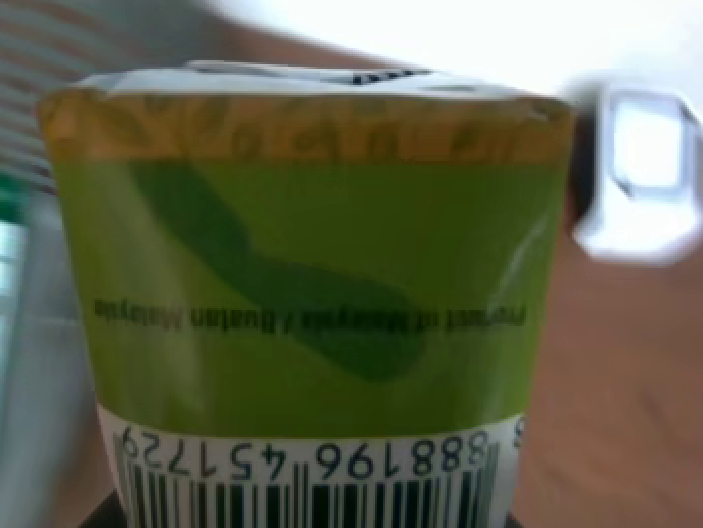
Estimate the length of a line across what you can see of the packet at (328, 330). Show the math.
Physical span: about 4.4 cm
Edges: (85, 330), (538, 330)
Apparent span = 538 - 85 = 453 px
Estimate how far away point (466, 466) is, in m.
0.06
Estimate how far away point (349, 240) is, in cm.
5.6
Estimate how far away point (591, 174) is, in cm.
56.3
